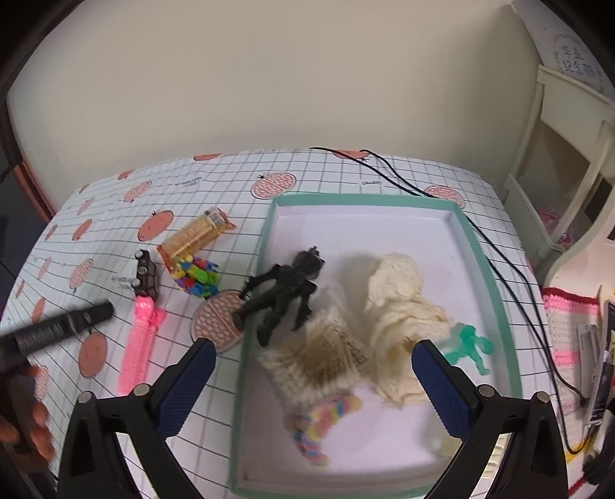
Estimate the true distance between the cream knitted cloth near x=399, y=307 and the mint-rimmed tray near x=489, y=276.
13.1 centimeters
Estimate the true distance between point x=396, y=100 and point x=296, y=466.
52.0 centimeters
Estimate the true distance between point x=185, y=286 and point x=155, y=155.
51.4 centimeters
Estimate the true distance between point x=483, y=201 and point x=137, y=368.
50.8 centimeters
